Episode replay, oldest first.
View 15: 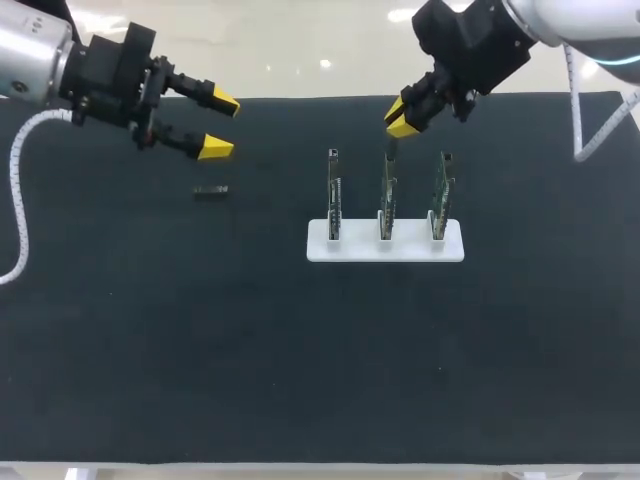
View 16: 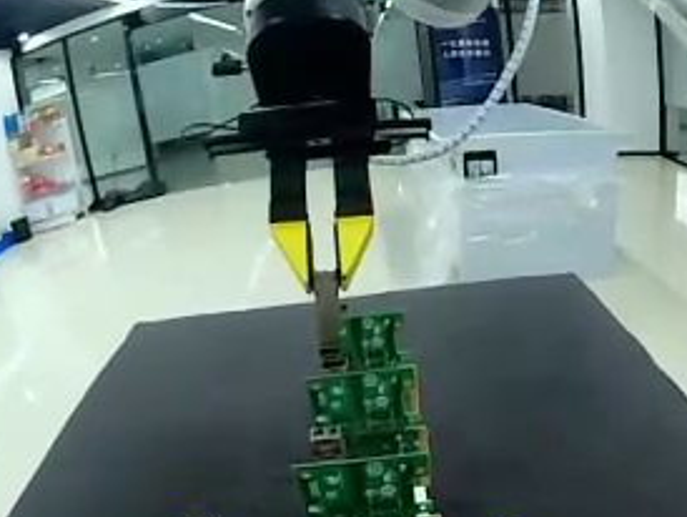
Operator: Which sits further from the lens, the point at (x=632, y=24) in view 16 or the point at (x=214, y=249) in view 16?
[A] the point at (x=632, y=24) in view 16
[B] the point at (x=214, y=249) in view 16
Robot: A
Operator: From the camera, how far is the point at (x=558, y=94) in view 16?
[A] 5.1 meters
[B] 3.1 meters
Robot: A
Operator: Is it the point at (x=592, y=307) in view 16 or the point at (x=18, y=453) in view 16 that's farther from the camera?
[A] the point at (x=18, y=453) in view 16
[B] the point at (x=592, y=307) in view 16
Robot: A
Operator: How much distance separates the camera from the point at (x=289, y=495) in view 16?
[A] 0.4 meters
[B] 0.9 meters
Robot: A
